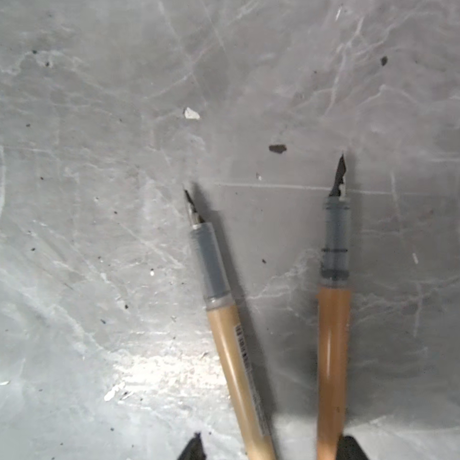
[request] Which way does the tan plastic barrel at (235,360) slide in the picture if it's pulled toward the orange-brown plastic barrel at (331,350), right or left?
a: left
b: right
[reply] b
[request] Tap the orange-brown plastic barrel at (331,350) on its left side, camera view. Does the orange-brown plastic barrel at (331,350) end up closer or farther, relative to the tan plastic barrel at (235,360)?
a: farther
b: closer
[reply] a
